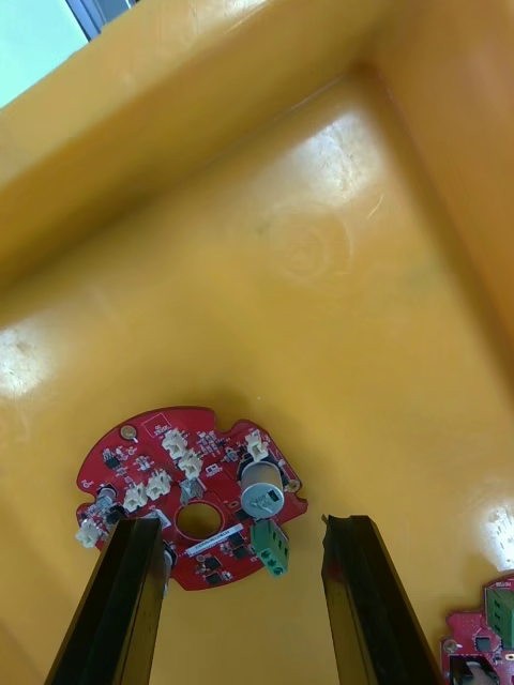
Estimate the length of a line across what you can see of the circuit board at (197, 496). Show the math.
Real size ≈ 7.4 cm
Edges: (91, 450), (255, 521)
Size in the image = √((255 - 91)² + (521 - 450)²) = 179 px
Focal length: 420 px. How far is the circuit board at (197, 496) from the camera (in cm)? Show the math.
Depth = focal length · real size / size in the image = 420 · 7.4 / 179 = 17.4 cm
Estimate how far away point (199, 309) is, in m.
0.167
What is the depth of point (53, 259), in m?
0.164
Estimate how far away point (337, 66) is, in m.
0.140
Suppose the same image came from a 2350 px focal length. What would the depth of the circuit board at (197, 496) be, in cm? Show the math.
Depth = focal length · real size / size in the image = 2350 · 7.4 / 179 = 97.2 cm
